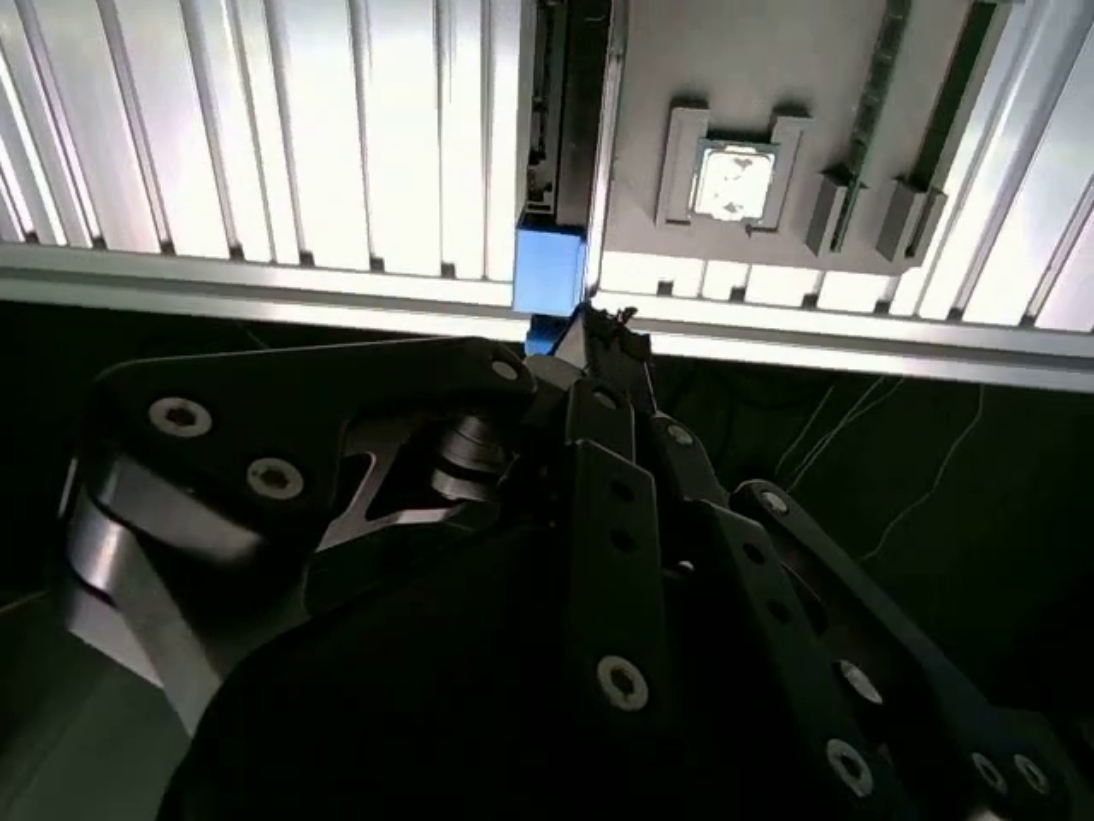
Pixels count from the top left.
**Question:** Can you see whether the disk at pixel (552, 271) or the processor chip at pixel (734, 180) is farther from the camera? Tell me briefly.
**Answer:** Probably the processor chip.

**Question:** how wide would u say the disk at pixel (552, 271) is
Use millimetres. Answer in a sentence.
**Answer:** My estimate is 20 millimetres.

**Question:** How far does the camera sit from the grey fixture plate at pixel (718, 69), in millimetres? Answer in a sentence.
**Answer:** I'd say 300 millimetres.

